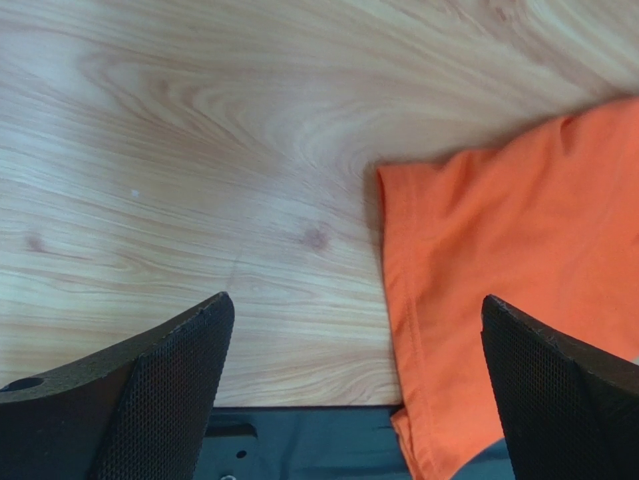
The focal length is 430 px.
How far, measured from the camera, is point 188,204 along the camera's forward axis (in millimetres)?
217

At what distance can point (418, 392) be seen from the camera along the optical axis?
12.67 inches

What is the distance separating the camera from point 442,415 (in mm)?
339

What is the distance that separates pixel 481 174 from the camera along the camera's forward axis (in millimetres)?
271

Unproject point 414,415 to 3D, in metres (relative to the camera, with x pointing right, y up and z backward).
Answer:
(0.074, -0.136, -0.327)

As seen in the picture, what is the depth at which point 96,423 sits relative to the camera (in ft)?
0.243

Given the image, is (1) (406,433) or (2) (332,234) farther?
(1) (406,433)

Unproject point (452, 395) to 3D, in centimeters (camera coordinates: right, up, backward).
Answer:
(10.7, -12.4, -33.6)

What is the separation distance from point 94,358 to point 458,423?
33.0cm

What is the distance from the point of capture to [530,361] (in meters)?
0.099

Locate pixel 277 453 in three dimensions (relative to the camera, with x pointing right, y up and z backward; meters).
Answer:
(-0.028, -0.146, -0.297)

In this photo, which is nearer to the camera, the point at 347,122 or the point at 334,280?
the point at 347,122

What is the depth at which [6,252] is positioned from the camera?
0.198 metres

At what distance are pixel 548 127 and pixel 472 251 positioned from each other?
97 mm

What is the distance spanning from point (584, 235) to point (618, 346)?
135 mm

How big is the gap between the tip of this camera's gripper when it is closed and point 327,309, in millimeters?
124

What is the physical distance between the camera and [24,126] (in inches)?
7.21

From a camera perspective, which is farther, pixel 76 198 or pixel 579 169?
pixel 579 169

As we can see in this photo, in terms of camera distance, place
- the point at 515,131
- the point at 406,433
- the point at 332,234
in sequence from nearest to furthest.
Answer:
the point at 332,234 < the point at 515,131 < the point at 406,433

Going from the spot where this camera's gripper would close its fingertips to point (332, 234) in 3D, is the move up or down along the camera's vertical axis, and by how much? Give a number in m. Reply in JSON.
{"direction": "up", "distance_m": 0.024}

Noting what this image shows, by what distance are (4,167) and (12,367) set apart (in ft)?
0.316

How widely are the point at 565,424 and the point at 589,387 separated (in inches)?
0.54

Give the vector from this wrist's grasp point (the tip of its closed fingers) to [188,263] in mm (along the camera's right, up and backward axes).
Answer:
(-79, 9, -80)

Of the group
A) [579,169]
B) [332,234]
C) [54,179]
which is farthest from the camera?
[579,169]

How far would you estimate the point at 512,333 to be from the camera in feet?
0.366

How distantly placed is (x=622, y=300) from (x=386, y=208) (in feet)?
0.927

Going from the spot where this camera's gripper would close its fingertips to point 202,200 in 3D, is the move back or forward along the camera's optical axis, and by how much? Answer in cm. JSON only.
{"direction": "forward", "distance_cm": 7.0}
